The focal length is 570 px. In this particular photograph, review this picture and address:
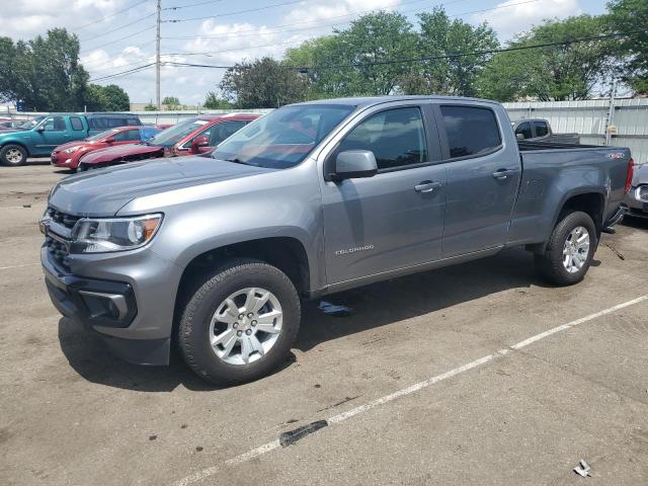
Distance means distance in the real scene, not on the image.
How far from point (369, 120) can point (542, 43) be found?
49583mm

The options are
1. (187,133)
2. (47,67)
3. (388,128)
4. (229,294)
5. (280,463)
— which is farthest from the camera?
(47,67)

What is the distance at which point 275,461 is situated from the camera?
302cm

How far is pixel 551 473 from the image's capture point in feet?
9.66

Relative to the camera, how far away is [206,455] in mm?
3076

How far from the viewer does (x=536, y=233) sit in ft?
18.4

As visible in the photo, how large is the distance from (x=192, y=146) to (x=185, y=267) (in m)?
7.75

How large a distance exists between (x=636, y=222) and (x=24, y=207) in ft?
36.4

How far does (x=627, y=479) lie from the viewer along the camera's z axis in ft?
9.59

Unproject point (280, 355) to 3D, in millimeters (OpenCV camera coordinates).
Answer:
(-299, 785, 3959)

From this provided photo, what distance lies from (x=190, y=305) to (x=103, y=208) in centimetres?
80

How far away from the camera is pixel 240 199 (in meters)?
3.71

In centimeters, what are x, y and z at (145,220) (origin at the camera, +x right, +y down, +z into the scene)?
(-107, -14, 341)

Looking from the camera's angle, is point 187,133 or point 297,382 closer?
point 297,382

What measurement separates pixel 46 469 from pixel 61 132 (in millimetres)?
19666

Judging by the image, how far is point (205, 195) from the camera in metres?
3.60

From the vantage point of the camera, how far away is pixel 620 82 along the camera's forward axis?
42.9m

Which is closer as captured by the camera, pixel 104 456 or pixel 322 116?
pixel 104 456

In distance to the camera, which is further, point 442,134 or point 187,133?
point 187,133

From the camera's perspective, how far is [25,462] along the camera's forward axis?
9.84 ft

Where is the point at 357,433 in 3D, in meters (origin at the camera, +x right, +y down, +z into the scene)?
(0.19, 1.10, 3.27)

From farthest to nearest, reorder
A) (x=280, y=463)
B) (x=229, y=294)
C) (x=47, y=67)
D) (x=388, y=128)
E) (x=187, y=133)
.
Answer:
(x=47, y=67)
(x=187, y=133)
(x=388, y=128)
(x=229, y=294)
(x=280, y=463)

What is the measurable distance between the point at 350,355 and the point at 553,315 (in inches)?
83.4
